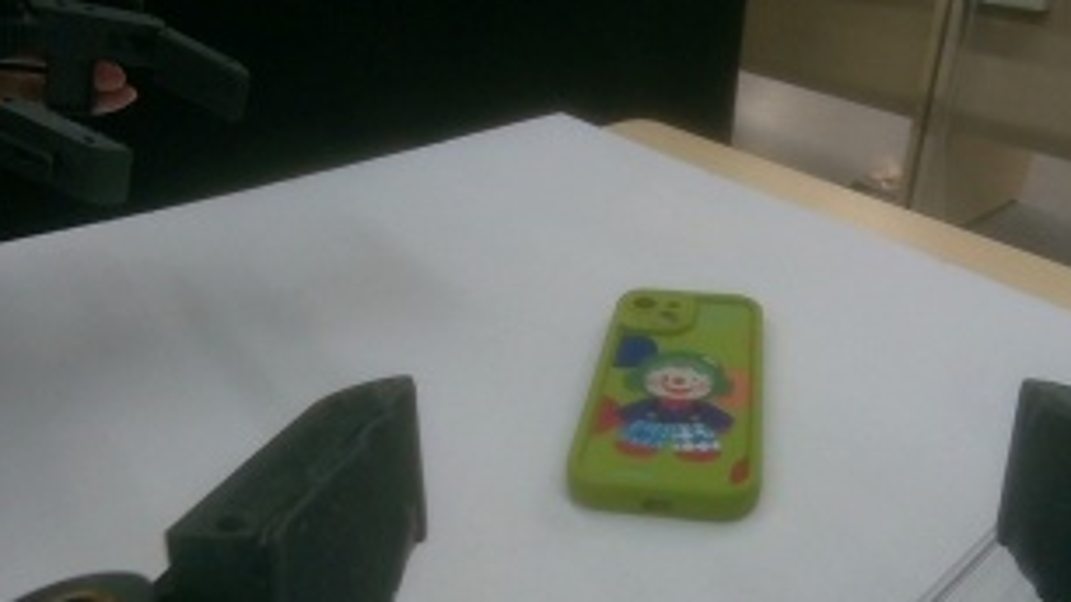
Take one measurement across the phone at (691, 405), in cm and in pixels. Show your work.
Real size: about 7.4 cm
Endpoints: (590, 398), (761, 410)
Size in pixels = sqrt((761 - 590)^2 + (410 - 398)^2) = 171 px
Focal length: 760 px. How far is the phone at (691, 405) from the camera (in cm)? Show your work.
Distance from the camera = focal length * real size / size in pixels = 760 * 7.4 / 171 = 32.9 cm
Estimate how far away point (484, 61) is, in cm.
125.9
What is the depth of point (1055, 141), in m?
1.550
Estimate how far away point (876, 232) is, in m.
0.545
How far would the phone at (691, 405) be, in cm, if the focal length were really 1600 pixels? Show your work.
Distance from the camera = focal length * real size / size in pixels = 1600 * 7.4 / 171 = 69.2 cm
